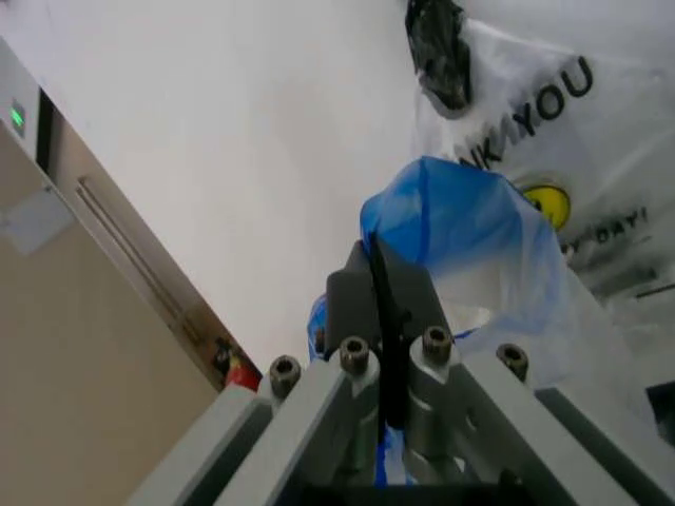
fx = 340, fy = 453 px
how far away is the blue tape at (457, 224) from the point at (645, 339)
[centimeters] Round it.
Answer:
My estimate is 46 cm.
please estimate depth for the blue tape at (457, 224)
[centimeters] Round it.
Answer:
15 cm.
Estimate the distance from the camera to the point at (212, 327). [centimeters] Round it.
Answer:
The point at (212, 327) sits about 305 cm away.
Depth reading at the point at (342, 80) (centimeters)? Round it.
Answer:
Looks like 53 cm.
I want to know how far the point at (311, 237) is from the camera. [centimeters] Round it.
Answer:
About 68 cm.
what is distance of the point at (562, 80) to the camera
[centimeters] Round it.
Answer:
Depth: 37 cm.
If I drew a straight line from the point at (342, 80) to the point at (575, 154), how long would it be (centimeters)? Round it.
Answer:
It's about 32 cm.
camera to the point at (575, 154) distance pls
[centimeters] Round it.
Answer:
About 39 cm from the camera.
